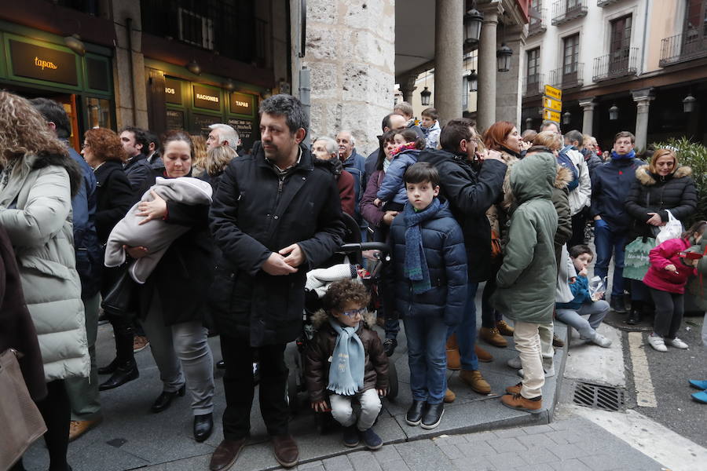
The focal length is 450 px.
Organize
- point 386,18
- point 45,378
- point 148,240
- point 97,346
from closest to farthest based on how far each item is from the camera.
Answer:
point 45,378 → point 148,240 → point 97,346 → point 386,18

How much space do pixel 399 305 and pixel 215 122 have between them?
319 inches

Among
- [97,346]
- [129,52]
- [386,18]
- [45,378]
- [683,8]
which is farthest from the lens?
[683,8]

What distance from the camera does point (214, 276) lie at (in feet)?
8.94

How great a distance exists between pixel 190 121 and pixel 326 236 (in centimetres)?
793

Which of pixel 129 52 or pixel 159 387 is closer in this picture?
pixel 159 387

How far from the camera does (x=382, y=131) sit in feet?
18.5

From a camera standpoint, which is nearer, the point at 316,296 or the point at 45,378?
the point at 45,378

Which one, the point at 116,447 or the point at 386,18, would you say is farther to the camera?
the point at 386,18

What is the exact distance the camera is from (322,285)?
116 inches

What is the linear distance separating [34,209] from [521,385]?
3.28m

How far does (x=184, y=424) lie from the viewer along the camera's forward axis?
9.98ft

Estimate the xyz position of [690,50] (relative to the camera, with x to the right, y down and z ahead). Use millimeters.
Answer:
(14785, -8126, 19812)

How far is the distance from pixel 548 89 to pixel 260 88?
668cm

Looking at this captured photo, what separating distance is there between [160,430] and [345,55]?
4186 mm

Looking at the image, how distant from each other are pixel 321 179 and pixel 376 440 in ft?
5.42

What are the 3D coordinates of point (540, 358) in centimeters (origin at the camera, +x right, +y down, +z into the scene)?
(135, 89, 326)

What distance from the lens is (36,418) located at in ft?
6.02

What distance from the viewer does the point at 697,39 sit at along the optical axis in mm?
19516

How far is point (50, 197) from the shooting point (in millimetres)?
2209

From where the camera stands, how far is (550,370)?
12.5ft

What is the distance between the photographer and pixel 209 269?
114 inches

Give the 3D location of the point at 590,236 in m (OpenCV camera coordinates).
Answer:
(5.39, 0.03, 10.27)
